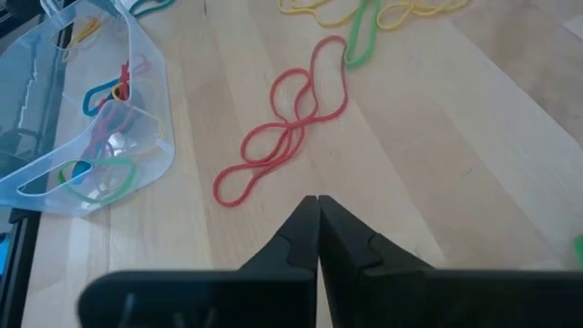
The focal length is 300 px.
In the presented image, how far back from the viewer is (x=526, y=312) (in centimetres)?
3.5

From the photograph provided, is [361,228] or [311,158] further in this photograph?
[311,158]

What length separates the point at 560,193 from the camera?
15.5cm

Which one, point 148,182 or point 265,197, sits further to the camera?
point 148,182

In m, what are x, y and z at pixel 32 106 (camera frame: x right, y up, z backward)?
(-0.327, 0.073, -0.372)

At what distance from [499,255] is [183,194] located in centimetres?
21.8

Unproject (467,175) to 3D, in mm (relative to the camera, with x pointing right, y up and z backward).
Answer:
(105, -7, -175)

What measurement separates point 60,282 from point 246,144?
19.6 cm

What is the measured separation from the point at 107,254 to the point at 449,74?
0.984ft

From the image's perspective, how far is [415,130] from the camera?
0.20m

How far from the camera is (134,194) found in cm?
26.4

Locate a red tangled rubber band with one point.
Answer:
[283,137]

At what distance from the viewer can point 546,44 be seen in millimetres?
194

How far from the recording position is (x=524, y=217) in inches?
6.13

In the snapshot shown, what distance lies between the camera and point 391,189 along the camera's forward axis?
18.7 cm

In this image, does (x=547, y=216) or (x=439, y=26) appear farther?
(x=439, y=26)

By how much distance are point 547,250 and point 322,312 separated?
11.9 cm

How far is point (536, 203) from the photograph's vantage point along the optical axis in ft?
0.51
